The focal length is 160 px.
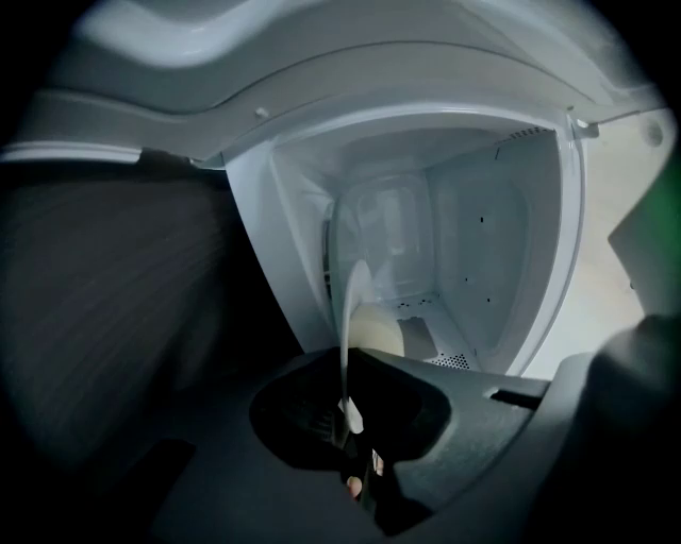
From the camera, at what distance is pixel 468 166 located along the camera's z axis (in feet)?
0.480

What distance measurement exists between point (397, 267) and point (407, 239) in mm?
68

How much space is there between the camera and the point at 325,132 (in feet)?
0.221

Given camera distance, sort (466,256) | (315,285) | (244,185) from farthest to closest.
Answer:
1. (466,256)
2. (315,285)
3. (244,185)

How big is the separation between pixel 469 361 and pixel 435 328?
0.090 meters

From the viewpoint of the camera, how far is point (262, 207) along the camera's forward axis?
8.2 cm

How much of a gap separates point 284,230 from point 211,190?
59 millimetres

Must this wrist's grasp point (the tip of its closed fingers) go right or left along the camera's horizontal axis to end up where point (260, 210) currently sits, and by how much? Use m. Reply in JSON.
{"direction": "left", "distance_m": 0.054}

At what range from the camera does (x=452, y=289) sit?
10.86 inches

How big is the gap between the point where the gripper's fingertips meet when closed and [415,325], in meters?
0.238

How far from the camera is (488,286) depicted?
0.578ft

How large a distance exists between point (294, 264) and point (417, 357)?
252 mm

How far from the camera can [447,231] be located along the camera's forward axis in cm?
26.6

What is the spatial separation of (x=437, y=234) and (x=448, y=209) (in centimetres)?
6.8

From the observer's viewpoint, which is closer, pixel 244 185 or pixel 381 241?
pixel 244 185

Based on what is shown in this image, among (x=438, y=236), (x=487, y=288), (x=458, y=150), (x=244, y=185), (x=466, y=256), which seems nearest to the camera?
(x=244, y=185)

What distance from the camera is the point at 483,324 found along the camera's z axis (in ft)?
0.594

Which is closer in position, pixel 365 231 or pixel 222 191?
pixel 222 191

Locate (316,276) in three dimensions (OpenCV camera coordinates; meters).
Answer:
(-0.018, 0.005, 0.114)

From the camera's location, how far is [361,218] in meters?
0.336

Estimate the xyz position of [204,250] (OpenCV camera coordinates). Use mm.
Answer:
(-81, -12, 78)

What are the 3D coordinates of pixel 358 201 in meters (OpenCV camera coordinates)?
(0.034, -0.144, 0.318)

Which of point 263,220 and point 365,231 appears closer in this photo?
point 263,220

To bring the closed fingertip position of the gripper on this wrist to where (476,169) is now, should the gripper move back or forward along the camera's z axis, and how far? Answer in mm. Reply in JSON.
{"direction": "forward", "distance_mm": 27}

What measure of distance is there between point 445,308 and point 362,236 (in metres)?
0.241

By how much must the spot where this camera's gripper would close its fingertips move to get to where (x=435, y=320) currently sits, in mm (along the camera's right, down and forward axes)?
(182, 48, 180)

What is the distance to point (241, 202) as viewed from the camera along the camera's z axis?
80 mm
